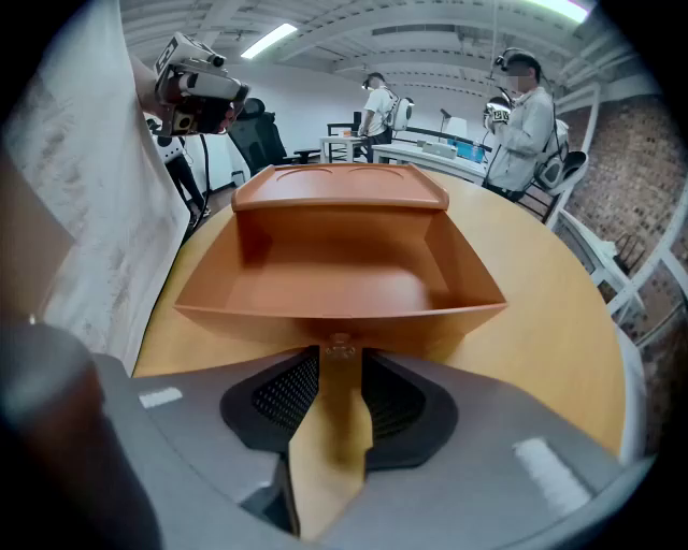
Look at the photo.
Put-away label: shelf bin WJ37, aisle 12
Prompt: From this vantage point, how far off is pixel (304,285)? Answer in inches. Leave out the unit.
Response: 6

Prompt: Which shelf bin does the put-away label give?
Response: The label gives shelf bin WJ37.

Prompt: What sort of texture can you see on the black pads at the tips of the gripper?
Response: The black pads have a fine, mesh-like grid texture.

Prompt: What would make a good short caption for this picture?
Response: An empty orange-brown box with its lid up sits on a tan table in a busy workspace.

Prompt: the depth at the empty tray at (334,268)? Answer in inches. Leave out the unit.
Response: 7

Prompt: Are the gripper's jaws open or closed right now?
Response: Open, with a gap between them.

Prompt: In this image, which is closer: pixel (385,264) or pixel (297,411)?
Response: pixel (297,411)

